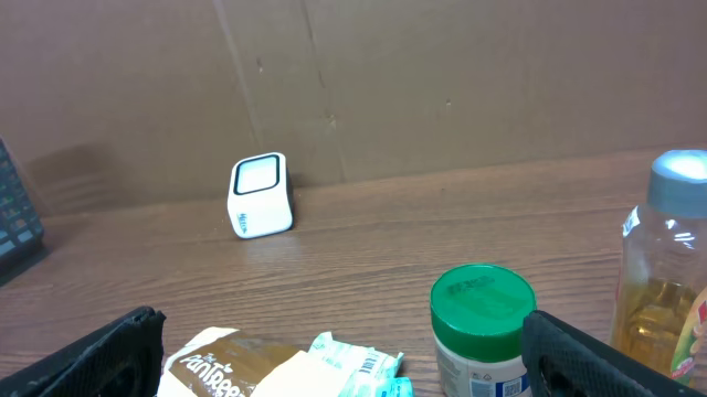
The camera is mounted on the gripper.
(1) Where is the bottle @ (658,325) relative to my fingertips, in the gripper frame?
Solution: Right by 17.3 cm, down by 7.7 cm, forward by 8.1 cm.
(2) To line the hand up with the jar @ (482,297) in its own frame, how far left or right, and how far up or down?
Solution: Right by 8.4 cm, down by 8.2 cm.
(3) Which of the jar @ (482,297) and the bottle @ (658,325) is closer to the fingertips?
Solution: The jar.
